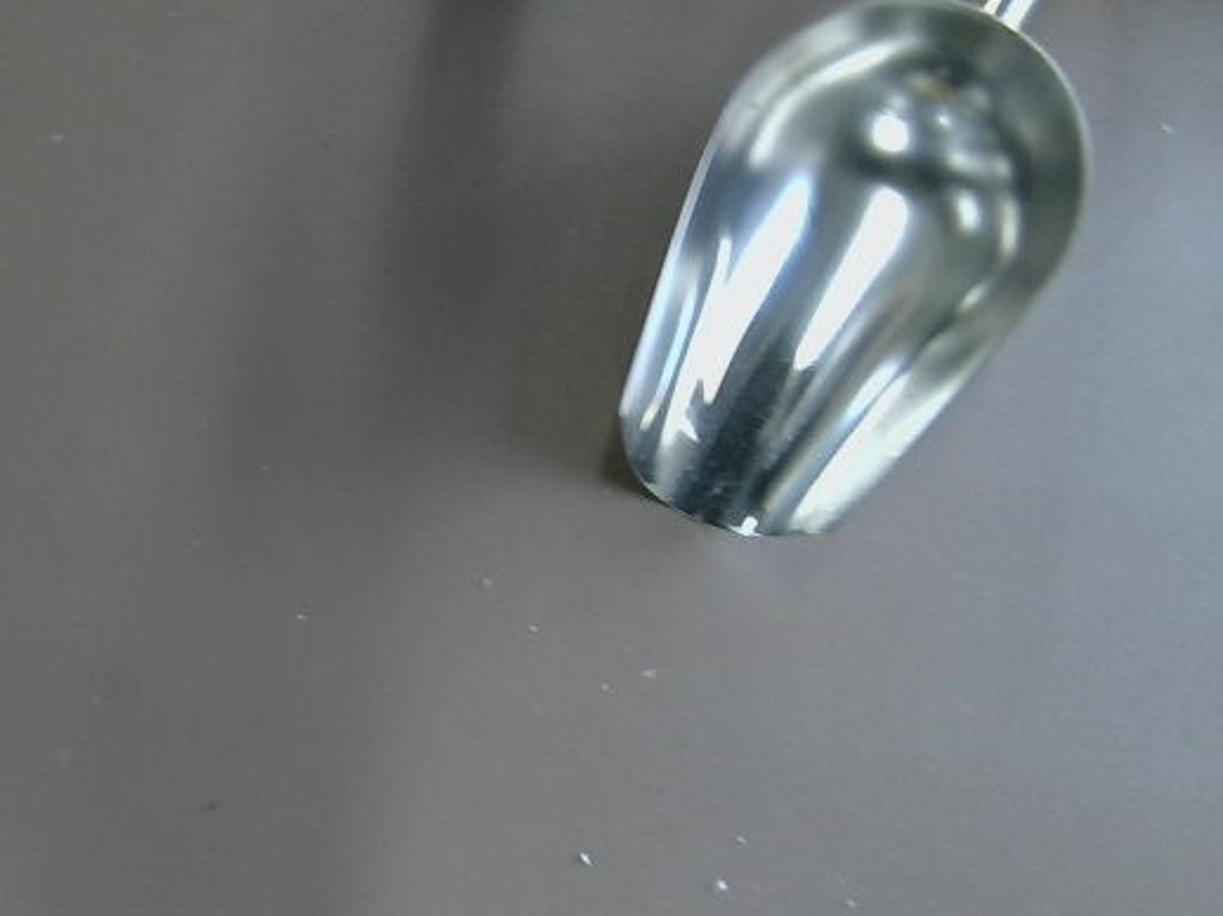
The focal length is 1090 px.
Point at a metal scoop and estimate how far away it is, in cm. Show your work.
Pixel: (858, 253)
Opposite edges: (706, 146), (1043, 287)
Apparent span = sqrt((1043 - 706)^2 + (287 - 146)^2) = 365 px
Actual span ≈ 10.1 cm
Depth = focal length * actual span / apparent span = 1090 * 10.1 / 365 = 30.2 cm
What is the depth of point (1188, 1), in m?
0.337
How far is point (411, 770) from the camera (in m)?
0.315
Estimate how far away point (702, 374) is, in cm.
30.6
